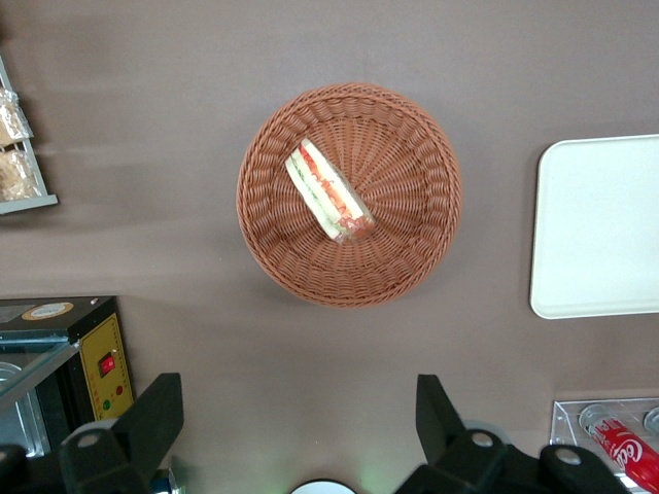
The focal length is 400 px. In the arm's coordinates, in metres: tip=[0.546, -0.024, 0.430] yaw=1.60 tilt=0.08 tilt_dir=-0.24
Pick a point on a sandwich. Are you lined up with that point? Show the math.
Sandwich: pixel (327, 191)
Where the gripper would land: (328, 218)
Offset right in the picture ≈ 0.003 m
Offset up in the picture ≈ 0.047 m
Picture right, in the arm's axes = (cos(yaw), sin(yaw)) = (cos(1.60), sin(1.60)) = (-0.029, 1.000)
Picture up, in the arm's axes = (-sin(yaw), cos(yaw)) = (-1.000, -0.029)
Move = offset right × picture right + offset up × picture up = 0.003 × (-0.029, 1.000) + 0.047 × (-1.000, -0.029) = (-0.047, 0.002) m
Goal = tip + move = (0.546, -0.024) + (-0.047, 0.002) = (0.499, -0.022) m
Distance to move = √((-0.047)² + 0.002²) = 0.047 m
Lined up (within 0.02 m)? 0.047 ≥ 0.02, so no
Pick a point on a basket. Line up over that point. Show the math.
Basket: pixel (412, 258)
Where the gripper would land: (328, 218)
Offset right in the picture ≈ 0.119 m
Offset up in the picture ≈ -0.052 m
Picture right, in the arm's axes = (cos(yaw), sin(yaw)) = (cos(1.60), sin(1.60)) = (-0.029, 1.000)
Picture up, in the arm's axes = (-sin(yaw), cos(yaw)) = (-1.000, -0.029)
Move = offset right × picture right + offset up × picture up = 0.119 × (-0.029, 1.000) + (-0.052) × (-1.000, -0.029) = (0.049, 0.121) m
Goal = tip + move = (0.546, -0.024) + (0.049, 0.121) = (0.595, 0.097) m
Distance to move = √(0.049² + 0.121²) = 0.131 m
Lined up before the move (within 0.02 m)? 0.131 ≥ 0.02, so no
